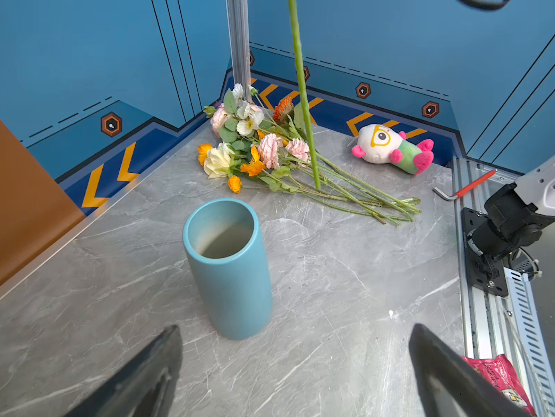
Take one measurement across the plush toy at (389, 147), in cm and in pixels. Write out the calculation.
Actual size: about 19.0 cm
Edge pixels: (357, 138), (432, 160)
Apparent size = sqrt((432 - 357)^2 + (160 - 138)^2) = 78 px
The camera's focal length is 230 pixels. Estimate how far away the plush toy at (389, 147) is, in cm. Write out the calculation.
Distance from the camera = focal length * actual size / apparent size = 230 * 19.0 / 78 = 56.0 cm
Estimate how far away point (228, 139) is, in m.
0.588
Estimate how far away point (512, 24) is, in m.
0.501
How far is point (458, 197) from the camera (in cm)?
60.2
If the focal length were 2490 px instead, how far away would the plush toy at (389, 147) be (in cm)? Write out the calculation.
Distance from the camera = focal length * actual size / apparent size = 2490 * 19.0 / 78 = 606.5 cm
